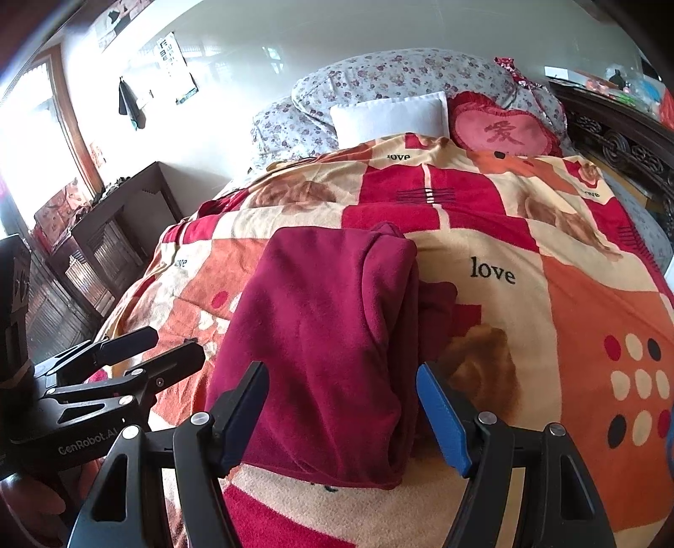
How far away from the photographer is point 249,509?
16.1cm

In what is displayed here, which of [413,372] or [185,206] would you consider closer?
[413,372]

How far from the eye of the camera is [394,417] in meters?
0.141

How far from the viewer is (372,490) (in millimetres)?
155

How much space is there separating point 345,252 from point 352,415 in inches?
6.11

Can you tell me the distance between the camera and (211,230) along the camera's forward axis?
0.445 m

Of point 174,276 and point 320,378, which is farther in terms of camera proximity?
point 174,276

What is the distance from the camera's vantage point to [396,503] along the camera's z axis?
143mm

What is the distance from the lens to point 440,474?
15.0cm

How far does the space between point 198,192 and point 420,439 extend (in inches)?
73.38

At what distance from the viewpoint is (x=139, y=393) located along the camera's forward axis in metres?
0.086

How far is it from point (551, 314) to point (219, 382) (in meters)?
0.335

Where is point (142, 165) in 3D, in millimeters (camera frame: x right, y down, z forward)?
(-1433, -973, 1313)

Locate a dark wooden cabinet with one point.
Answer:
(105, 235)

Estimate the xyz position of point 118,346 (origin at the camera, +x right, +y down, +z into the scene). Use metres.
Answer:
(-0.169, 0.036, 0.144)

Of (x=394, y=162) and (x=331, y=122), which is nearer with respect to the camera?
(x=394, y=162)

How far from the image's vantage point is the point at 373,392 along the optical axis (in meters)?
0.150

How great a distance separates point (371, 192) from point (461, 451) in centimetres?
47.3
